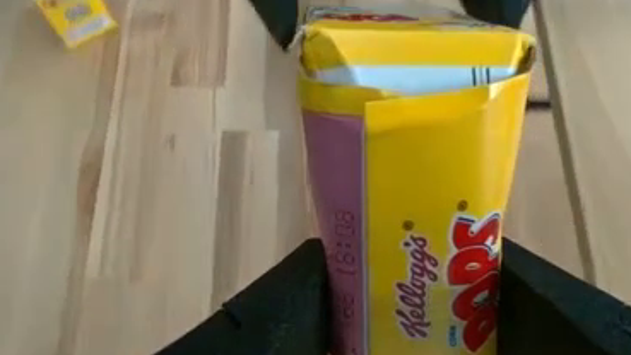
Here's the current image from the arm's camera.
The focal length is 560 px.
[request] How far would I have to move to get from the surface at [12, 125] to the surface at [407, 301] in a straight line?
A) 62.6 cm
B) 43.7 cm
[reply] B
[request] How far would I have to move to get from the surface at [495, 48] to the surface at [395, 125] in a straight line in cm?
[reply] 1.9 cm
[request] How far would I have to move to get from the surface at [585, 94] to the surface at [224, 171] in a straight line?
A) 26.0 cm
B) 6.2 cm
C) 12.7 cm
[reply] A
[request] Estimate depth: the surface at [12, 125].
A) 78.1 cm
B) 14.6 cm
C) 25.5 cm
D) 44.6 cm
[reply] D
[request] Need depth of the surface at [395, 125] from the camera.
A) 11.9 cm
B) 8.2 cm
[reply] B
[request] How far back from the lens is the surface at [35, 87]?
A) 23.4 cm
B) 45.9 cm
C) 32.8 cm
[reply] B
